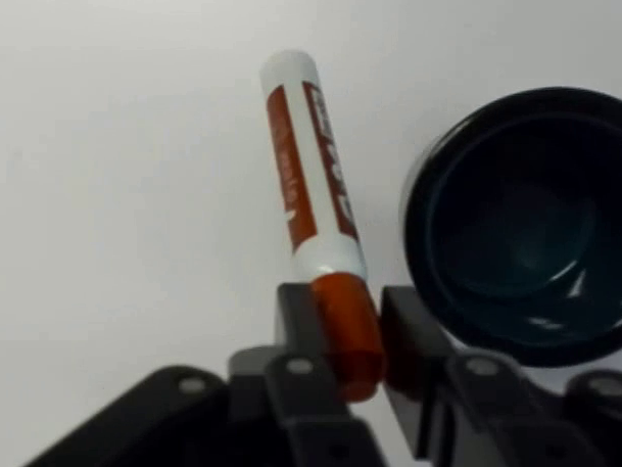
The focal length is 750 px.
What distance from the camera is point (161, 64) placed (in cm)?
38.1

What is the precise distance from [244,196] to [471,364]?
26.5cm

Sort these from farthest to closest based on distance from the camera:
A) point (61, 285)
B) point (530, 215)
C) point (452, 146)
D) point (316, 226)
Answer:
point (61, 285)
point (530, 215)
point (452, 146)
point (316, 226)

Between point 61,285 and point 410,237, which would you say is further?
point 61,285

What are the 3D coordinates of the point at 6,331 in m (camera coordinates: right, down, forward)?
(-0.171, 0.055, 0.402)

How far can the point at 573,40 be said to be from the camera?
1.218 ft

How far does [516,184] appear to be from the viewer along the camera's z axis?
14.41 inches

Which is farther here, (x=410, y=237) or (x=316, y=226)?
(x=410, y=237)

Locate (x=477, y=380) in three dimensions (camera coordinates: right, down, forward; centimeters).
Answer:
(2.7, 2.4, 12.7)

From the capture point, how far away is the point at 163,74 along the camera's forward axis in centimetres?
38.1

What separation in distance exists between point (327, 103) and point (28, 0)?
0.544ft

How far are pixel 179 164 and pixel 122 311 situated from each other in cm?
8.6

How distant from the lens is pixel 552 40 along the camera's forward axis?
372 millimetres

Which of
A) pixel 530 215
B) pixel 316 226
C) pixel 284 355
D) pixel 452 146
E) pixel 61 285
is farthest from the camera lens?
pixel 61 285

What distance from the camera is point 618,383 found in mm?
126

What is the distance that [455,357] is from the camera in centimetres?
13.3

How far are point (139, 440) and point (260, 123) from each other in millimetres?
292

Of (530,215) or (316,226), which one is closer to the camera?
(316,226)

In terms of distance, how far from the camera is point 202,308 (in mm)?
395

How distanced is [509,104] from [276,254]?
148 mm

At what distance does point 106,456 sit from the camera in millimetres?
98

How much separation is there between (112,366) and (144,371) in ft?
0.06

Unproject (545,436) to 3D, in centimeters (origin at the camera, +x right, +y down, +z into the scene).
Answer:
(3.1, 2.7, 10.5)
